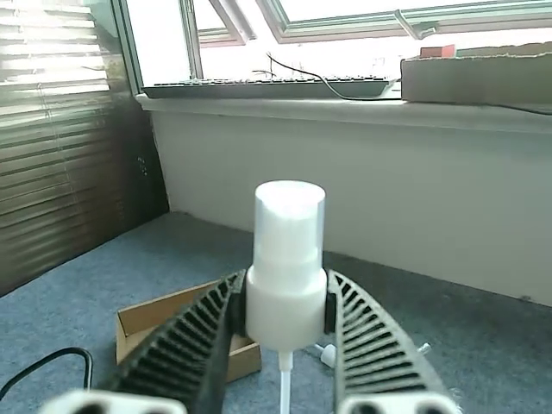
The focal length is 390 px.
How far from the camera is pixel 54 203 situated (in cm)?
68.9

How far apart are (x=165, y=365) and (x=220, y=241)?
26.12 inches

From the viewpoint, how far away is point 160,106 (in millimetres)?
715

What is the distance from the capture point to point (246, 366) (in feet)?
1.46

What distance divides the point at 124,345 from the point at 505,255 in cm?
50.8

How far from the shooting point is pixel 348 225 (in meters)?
0.63

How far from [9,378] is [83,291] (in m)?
0.18

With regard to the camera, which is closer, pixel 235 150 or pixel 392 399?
pixel 392 399

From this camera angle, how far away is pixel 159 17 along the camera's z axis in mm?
757

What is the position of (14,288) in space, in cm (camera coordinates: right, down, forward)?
(-45.9, 13.8, 65.9)

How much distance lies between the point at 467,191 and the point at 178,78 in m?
0.61

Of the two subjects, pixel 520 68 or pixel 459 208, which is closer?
pixel 520 68

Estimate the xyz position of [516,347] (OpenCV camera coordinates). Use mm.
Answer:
(269, 163, 455)

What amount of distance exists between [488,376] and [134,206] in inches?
27.36

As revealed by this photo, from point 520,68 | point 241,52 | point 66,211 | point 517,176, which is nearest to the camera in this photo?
point 520,68

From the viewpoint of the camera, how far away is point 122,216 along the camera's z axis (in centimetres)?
80.5

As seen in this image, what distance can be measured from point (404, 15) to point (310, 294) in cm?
86.1

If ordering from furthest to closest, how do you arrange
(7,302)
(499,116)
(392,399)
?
1. (7,302)
2. (499,116)
3. (392,399)

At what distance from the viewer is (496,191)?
485mm

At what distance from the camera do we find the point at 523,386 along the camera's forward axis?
0.41 metres

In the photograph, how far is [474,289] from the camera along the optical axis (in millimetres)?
552

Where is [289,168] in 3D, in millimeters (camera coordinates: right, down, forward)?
(6, -65, 650)

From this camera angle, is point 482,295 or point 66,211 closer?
point 482,295
